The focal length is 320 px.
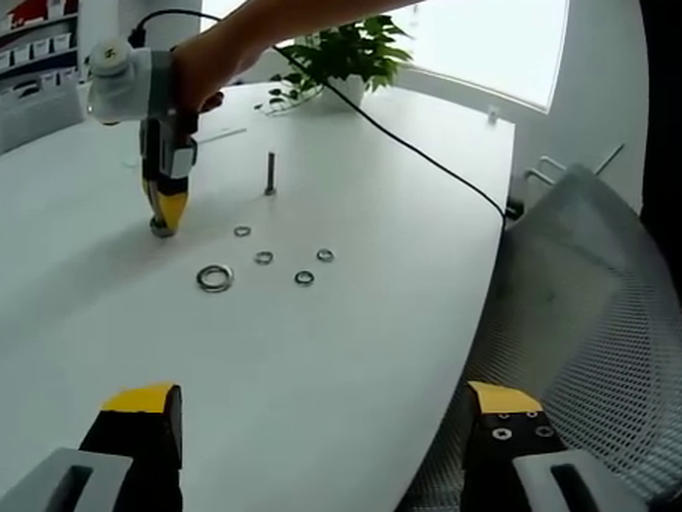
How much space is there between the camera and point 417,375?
22.4cm

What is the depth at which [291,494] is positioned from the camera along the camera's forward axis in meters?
0.14

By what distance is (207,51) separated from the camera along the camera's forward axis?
0.692 feet

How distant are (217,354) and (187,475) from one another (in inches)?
3.68

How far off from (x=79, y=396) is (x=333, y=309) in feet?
0.71

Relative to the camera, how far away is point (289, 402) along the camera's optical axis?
7.55 inches

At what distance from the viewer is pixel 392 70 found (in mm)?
903

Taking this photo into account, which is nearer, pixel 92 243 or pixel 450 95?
pixel 92 243

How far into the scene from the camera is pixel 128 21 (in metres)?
2.84

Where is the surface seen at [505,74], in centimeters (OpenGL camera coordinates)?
(123.4, 130.6, -183.6)

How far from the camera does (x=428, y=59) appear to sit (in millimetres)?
2080

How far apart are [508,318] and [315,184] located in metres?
0.32

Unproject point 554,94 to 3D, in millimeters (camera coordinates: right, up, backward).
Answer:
(1544, 1119, -1667)

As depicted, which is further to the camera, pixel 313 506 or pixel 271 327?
pixel 271 327

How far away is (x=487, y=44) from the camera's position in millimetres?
1780

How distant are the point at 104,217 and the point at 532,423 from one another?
0.45 meters

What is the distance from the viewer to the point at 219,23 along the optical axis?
20.9 cm

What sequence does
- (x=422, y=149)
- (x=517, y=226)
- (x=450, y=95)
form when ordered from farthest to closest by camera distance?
(x=450, y=95)
(x=422, y=149)
(x=517, y=226)

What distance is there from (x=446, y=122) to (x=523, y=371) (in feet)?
3.44

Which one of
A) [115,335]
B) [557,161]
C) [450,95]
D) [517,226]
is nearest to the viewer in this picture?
[115,335]

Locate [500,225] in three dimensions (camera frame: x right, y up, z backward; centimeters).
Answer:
(25.0, 4.7, -45.3)

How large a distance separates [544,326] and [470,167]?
0.49 metres

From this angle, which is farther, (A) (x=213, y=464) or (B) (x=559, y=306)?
(B) (x=559, y=306)
